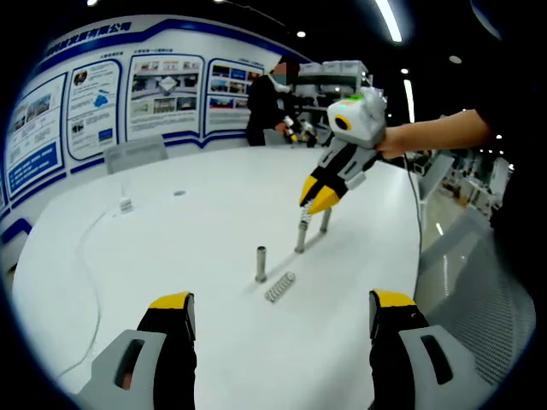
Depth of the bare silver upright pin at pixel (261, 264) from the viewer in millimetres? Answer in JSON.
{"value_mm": 225}
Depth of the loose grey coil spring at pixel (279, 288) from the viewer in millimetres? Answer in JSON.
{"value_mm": 232}
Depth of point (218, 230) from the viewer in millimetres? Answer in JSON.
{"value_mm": 342}
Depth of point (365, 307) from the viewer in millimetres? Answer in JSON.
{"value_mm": 204}
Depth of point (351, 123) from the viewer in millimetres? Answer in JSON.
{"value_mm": 207}
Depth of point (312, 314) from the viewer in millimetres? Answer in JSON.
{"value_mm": 198}
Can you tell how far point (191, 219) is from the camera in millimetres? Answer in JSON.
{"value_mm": 367}
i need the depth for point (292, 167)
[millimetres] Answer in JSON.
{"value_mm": 815}
